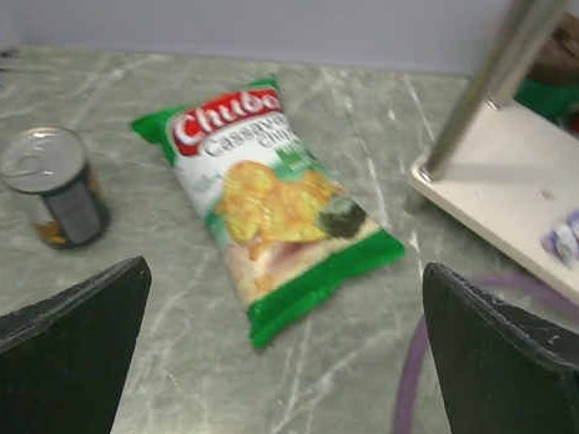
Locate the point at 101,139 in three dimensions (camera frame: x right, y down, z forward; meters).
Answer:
(-0.224, -0.093, 0.588)

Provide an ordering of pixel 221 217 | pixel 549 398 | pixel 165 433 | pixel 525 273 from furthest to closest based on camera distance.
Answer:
pixel 525 273 → pixel 221 217 → pixel 165 433 → pixel 549 398

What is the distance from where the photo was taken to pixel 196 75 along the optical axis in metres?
0.661

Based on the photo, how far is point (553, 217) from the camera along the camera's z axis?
0.508 metres

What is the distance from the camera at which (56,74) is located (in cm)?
63.8

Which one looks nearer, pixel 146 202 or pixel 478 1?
pixel 146 202

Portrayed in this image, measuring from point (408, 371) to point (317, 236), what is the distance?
158mm

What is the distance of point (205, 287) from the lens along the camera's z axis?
49.7cm

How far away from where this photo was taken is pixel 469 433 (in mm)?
105

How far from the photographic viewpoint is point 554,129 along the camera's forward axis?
0.582m

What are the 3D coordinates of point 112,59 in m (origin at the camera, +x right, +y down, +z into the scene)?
(-0.239, -0.214, 0.663)

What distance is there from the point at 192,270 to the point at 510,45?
0.357 m

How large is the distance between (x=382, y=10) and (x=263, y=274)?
1.327ft

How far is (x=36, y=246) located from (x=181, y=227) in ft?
0.479

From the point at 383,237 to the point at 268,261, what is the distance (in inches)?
4.85

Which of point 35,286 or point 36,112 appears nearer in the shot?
point 35,286

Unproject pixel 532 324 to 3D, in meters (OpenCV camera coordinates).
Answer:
(0.047, 0.021, 0.092)

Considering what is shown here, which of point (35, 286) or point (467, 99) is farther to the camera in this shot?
point (35, 286)

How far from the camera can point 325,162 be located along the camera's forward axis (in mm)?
601

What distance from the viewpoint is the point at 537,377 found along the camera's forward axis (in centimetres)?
7.5

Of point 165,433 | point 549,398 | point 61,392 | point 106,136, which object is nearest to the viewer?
point 549,398

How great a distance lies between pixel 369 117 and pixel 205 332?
35.6 cm

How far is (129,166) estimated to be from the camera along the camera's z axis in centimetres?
56.9
